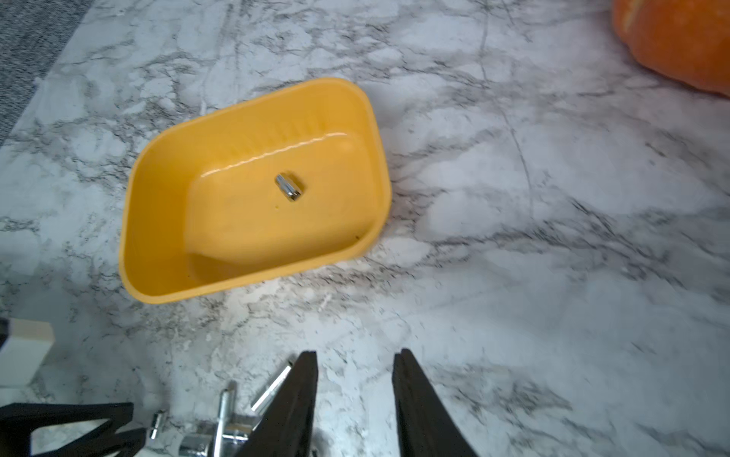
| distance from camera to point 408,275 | 9.4 inches. |
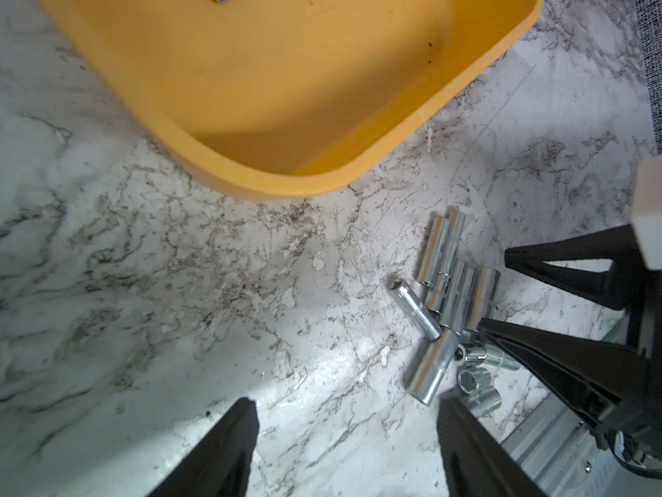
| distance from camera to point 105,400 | 4.4 inches. |
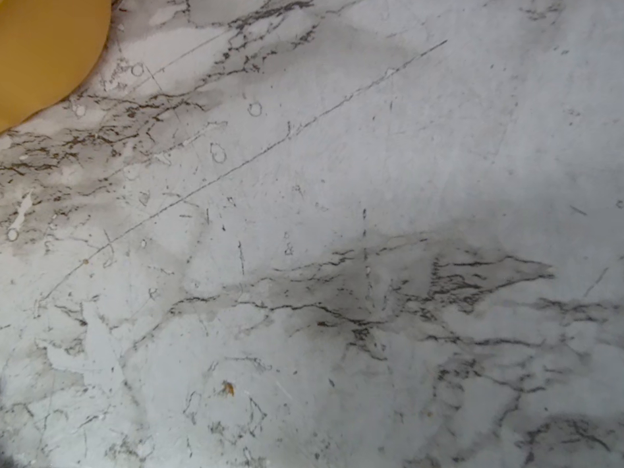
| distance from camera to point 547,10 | 7.0 inches. |
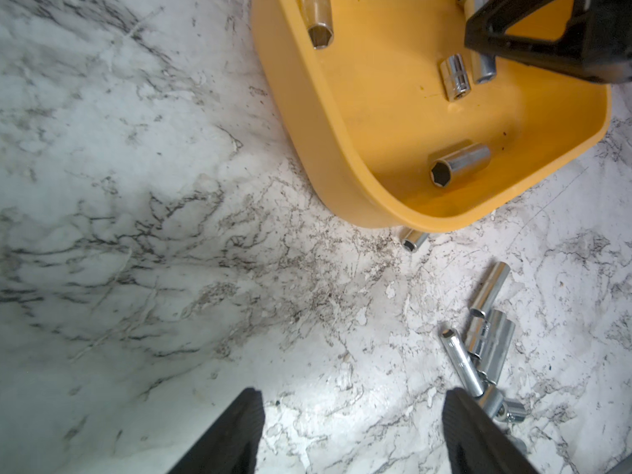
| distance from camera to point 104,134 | 5.1 inches. |
